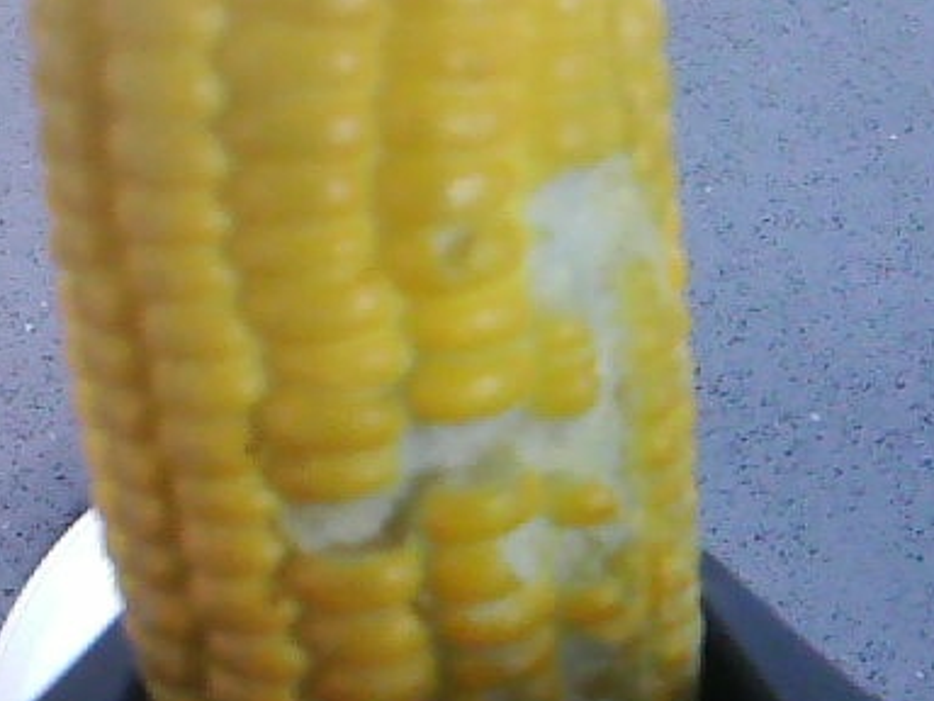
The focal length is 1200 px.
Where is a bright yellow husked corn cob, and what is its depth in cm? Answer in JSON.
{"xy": [385, 412], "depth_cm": 7.8}
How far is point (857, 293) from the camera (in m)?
0.453
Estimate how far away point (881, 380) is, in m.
0.438
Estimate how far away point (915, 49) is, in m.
0.502
